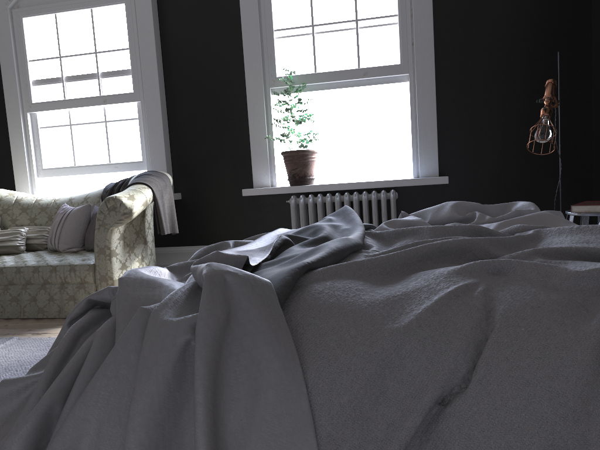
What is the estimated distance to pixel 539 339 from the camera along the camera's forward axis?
3.74 ft

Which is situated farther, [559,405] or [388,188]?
[388,188]

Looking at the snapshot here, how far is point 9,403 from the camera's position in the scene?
133 centimetres

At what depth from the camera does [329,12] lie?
16.5 ft

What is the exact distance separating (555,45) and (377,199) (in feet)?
7.02

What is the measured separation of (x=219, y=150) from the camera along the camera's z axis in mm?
5491

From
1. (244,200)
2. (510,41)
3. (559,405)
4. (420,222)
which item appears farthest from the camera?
(244,200)

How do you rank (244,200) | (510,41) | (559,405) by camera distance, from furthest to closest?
(244,200) > (510,41) > (559,405)

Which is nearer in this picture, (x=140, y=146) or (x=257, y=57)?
(x=257, y=57)

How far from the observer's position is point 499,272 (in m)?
1.40

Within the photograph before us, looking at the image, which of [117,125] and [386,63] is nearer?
[386,63]

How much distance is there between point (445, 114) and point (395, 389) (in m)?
4.31

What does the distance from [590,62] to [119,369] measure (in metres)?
5.03

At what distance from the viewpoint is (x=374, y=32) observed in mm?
4974

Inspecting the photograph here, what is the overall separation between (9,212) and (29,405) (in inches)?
183

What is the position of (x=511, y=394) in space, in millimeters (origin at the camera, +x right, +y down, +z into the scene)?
(442, 332, 1083)

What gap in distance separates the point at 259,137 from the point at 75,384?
423cm

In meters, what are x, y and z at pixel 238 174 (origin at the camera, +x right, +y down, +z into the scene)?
(-0.65, -0.64, 5.48)

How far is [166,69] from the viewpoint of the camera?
5.50m

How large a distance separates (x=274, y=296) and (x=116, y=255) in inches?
123

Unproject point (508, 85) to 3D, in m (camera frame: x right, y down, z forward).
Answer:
(1.96, -1.41, 4.88)

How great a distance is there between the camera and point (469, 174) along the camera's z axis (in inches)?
198

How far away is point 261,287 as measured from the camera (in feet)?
4.18
